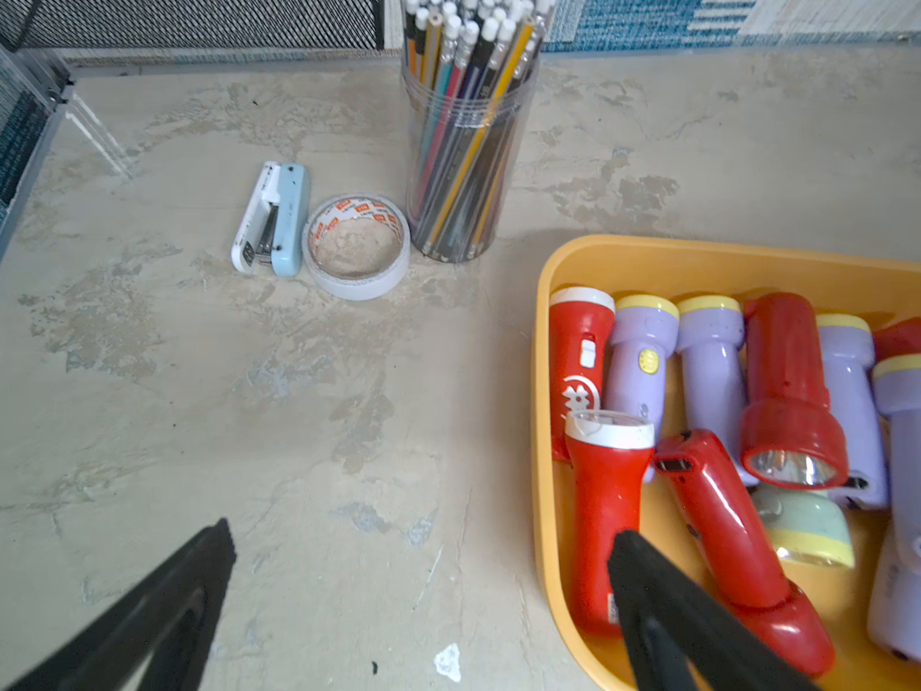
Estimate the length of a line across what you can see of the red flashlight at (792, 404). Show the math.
Physical span: about 12.3 cm
Opposite edges: (790, 293), (795, 488)
Span in the image = sqrt((795 - 790)^2 + (488 - 293)^2) = 195 px
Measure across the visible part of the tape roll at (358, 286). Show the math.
Physical span: about 9.4 cm
Opposite edges: (356, 194), (356, 300)
Span in the image = 300 - 194 = 106 px
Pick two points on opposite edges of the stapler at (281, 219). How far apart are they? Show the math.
Physical span: about 5.0 cm
Opposite edges: (243, 215), (305, 222)
Span in the image = sqrt((305 - 243)^2 + (222 - 215)^2) = 62 px
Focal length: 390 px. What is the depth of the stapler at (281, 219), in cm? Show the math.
Depth = focal length * physical span / span in the image = 390 * 5.0 / 62 = 31.5 cm
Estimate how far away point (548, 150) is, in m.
0.401
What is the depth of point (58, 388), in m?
0.302
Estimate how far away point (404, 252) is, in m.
0.322
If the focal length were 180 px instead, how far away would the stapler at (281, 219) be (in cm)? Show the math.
Depth = focal length * physical span / span in the image = 180 * 5.0 / 62 = 14.5 cm
